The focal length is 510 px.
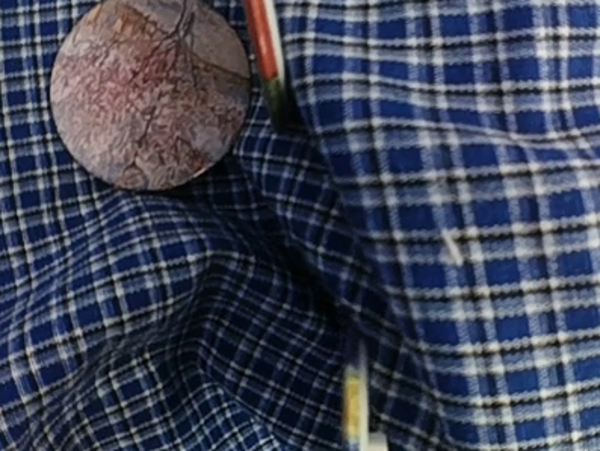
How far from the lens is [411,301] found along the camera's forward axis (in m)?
0.066

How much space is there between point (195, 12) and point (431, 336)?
88mm

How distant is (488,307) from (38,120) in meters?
0.090

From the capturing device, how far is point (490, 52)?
67 millimetres

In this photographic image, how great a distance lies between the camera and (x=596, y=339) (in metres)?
0.060

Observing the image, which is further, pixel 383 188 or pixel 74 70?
pixel 74 70

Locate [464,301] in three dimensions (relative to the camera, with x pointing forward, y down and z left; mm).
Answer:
(64, 10, -21)

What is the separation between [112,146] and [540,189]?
0.083m

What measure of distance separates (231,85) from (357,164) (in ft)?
0.181

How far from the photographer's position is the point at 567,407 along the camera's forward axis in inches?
2.39

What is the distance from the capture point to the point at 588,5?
0.061m

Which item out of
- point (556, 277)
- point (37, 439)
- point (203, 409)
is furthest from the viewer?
point (203, 409)

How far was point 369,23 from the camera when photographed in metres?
0.074

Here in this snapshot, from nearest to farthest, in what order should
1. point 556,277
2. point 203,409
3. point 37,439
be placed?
point 556,277
point 37,439
point 203,409

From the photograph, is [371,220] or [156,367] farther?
[156,367]

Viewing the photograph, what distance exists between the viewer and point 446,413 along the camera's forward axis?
6.5 centimetres

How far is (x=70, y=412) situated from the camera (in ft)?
0.310

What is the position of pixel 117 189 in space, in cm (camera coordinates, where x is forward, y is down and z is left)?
(10.5, -0.8, 3.9)

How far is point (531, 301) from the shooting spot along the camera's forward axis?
6.2 cm

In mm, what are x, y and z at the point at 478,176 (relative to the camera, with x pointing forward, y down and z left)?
(64, -7, -23)

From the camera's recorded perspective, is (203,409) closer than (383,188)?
No
